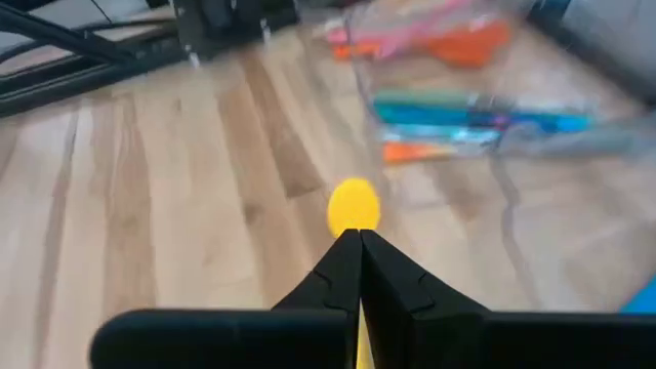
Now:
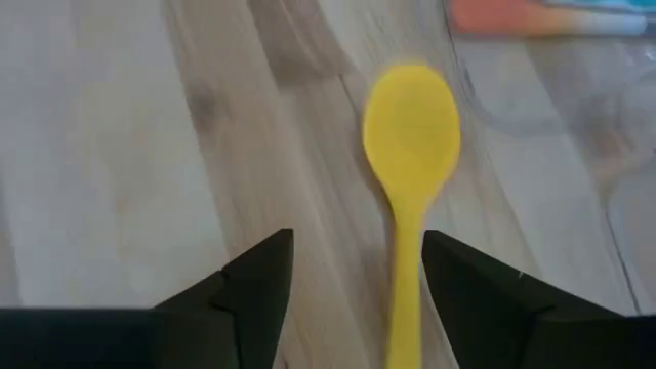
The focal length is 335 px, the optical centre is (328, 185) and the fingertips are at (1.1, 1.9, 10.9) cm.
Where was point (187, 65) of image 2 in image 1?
[243, 190]
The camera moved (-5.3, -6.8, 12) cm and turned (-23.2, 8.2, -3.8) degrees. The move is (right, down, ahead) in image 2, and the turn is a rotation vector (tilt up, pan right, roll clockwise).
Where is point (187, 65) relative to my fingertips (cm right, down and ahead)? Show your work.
In image 1: (243, 190)
Lens distortion: small
Corrected for the turn = (243, 190) rotated by (23.2, -8.2, 3.8) degrees = (184, 35)
Parallax in y = 35 - 65 = -30 px
Pixels from centre = 35 - 185 = -150 px
Depth = (focal length * move down - pixels from centre * move ahead) / parallax = (335 * (-6.8) - (-150) * 12) / (-30) = (-2278 - (-1800)) / (-30) = -478 / (-30) = 15.9 cm
Right of the camera = (x - centre x) * depth / focal length = (187 - 328) * 15.9 / 335 = -6.7 cm
Down from the camera = (y - centre y) * depth / focal length = (65 - 185) * 15.9 / 335 = -5.7 cm
From the fingertips = (right, down, depth) - fingertips = (-6.7, -5.7, 15.9) - (1.1, 1.9, 10.9) = (-7.8, -7.6, 5.0) cm
Between the fingers? no
